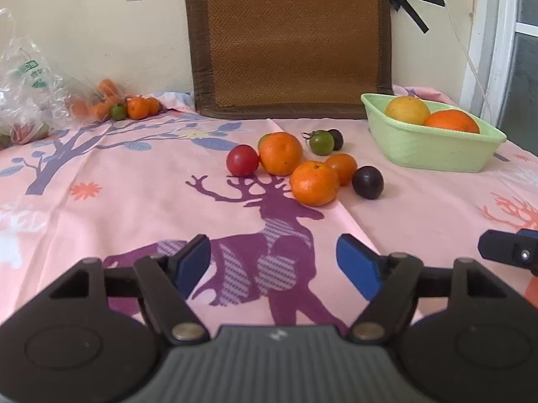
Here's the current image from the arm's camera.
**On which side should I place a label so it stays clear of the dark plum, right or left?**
Left.

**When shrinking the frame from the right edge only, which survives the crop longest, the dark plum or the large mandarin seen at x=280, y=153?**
The large mandarin.

